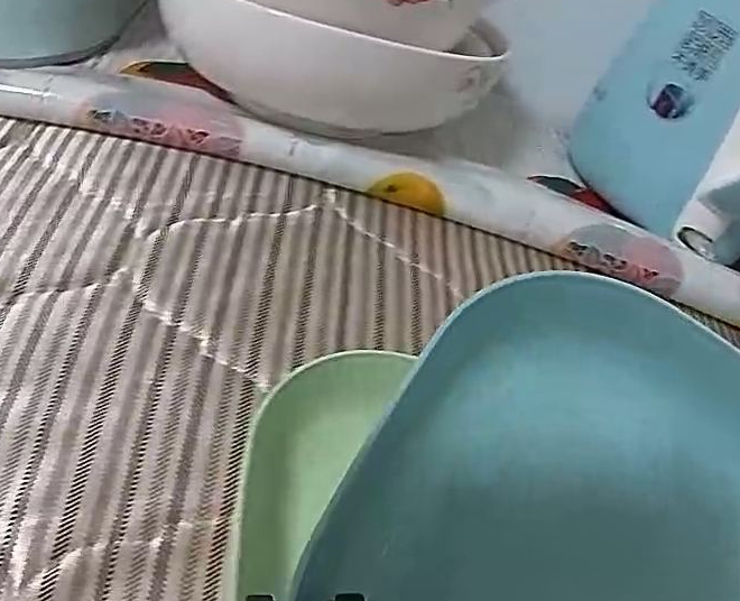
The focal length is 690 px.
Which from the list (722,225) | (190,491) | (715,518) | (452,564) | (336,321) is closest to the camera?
(452,564)

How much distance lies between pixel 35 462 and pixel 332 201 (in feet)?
0.634

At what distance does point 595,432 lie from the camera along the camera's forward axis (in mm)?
159

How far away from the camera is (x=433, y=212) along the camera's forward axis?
13.66 inches

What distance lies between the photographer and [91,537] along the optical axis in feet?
0.609

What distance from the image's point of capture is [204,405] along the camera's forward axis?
233 millimetres

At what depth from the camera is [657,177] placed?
0.393m

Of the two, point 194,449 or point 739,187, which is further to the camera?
point 739,187

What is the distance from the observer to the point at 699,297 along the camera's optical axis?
0.374 m

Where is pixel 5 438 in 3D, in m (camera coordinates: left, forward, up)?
(0.118, 0.198, -0.041)

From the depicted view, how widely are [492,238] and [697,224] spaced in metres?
0.138

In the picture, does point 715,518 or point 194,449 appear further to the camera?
point 194,449

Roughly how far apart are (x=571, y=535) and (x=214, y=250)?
194 mm

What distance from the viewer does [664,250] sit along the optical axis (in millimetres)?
368

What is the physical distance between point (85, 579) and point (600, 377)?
0.153 metres

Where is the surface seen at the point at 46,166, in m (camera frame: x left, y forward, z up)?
(0.148, 0.296, 0.069)

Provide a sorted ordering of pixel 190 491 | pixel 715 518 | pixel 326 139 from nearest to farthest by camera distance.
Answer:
pixel 715 518 → pixel 190 491 → pixel 326 139

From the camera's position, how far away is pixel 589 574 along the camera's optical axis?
0.470 feet

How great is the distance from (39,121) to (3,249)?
0.305 feet

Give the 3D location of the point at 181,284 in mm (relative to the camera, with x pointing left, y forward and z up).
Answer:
(75, 269, 8)

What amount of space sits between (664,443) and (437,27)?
0.769ft

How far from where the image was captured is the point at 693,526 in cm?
15.4
